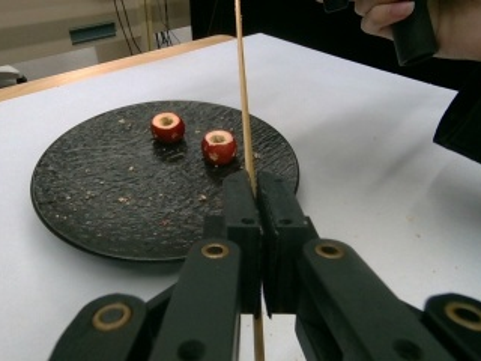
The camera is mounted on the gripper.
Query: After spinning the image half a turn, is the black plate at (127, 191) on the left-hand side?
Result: no
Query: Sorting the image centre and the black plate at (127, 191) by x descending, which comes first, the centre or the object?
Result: the centre
